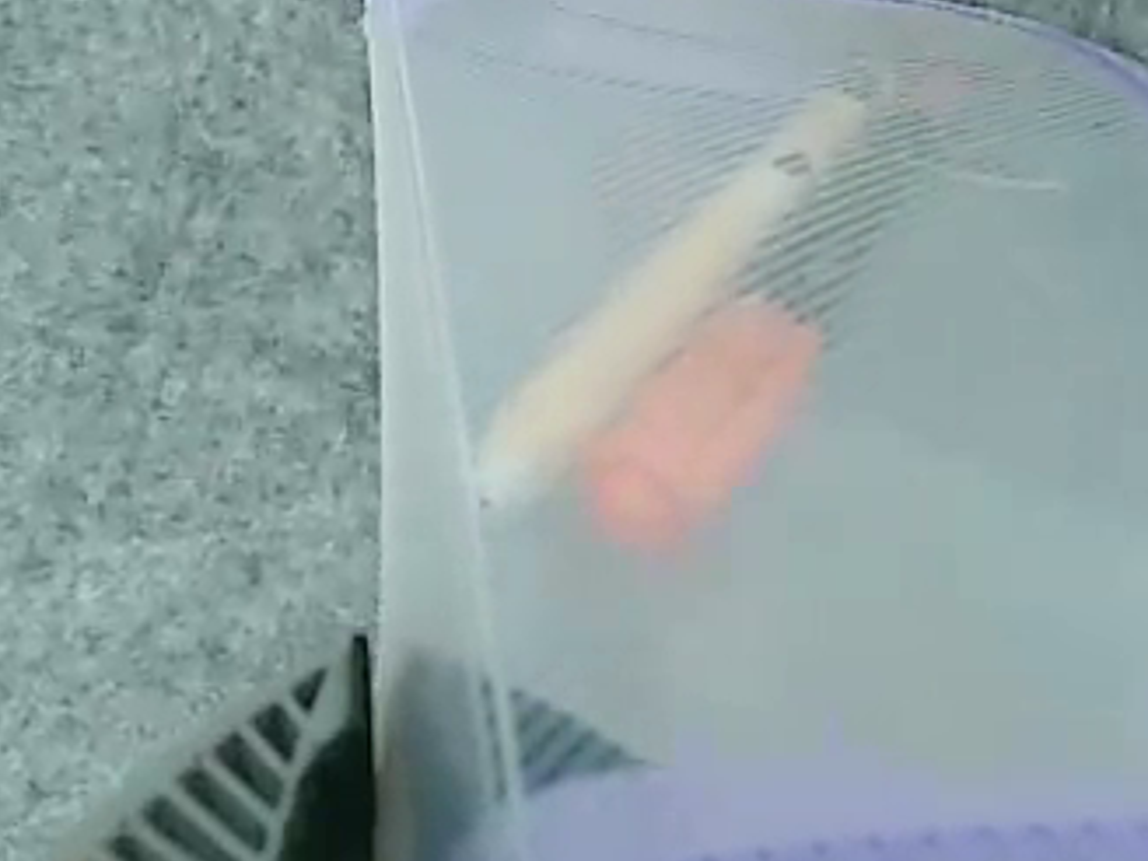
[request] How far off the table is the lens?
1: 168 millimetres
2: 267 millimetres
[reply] 2
